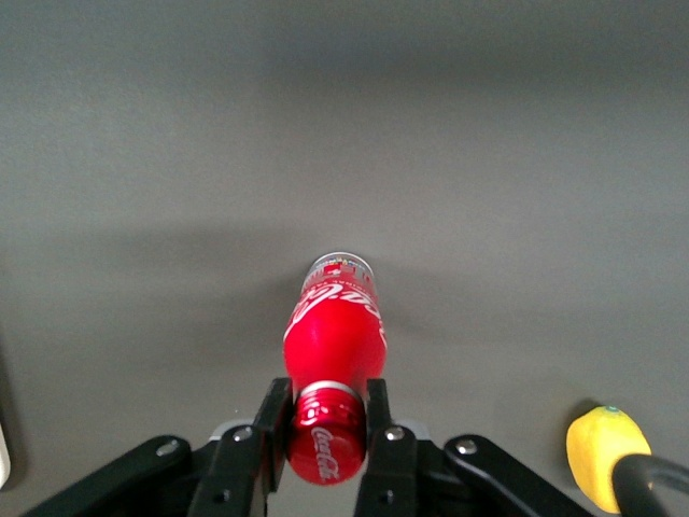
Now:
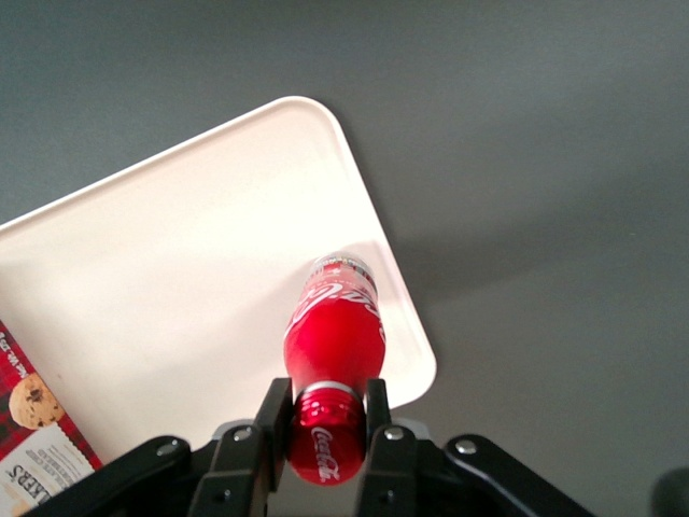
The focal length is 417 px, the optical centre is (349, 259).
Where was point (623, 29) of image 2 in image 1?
[245, 235]
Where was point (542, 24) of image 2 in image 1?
[168, 204]
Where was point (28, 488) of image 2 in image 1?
out of view
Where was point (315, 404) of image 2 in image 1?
moved
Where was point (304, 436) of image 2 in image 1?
moved
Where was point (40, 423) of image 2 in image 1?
out of view
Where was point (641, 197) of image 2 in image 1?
[243, 390]
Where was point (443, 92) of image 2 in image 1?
[61, 231]
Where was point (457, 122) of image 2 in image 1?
[70, 263]
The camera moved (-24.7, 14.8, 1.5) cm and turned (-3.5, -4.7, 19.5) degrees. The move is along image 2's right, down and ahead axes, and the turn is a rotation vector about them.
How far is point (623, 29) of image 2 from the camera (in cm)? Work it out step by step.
In image 1: (245, 235)
Lens distortion: small
With the camera's turn undone = (245, 235) rotated by (3.5, 4.7, -19.5) degrees = (274, 240)
Shift in x = 274 - 623 = -349 px
Pixels from centre = 274 - 349 = -75 px
Depth = (focal length * move right - pixels from centre * move ahead) / shift = (417 * (-24.7) - (-75) * 1.5) / (-349) = (-10299.9 - (-112.5)) / (-349) = -10187.4 / (-349) = 29.2 cm
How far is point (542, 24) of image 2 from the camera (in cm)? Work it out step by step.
In image 1: (168, 204)
Lens distortion: small
With the camera's turn undone = (168, 204) rotated by (3.5, 4.7, -19.5) degrees = (194, 237)
Shift in x = 194 - 542 = -348 px
Pixels from centre = 194 - 349 = -155 px
Depth = (focal length * move right - pixels from centre * move ahead) / shift = (417 * (-24.7) - (-155) * 1.5) / (-348) = (-10299.9 - (-232.5)) / (-348) = -10067.4 / (-348) = 28.9 cm
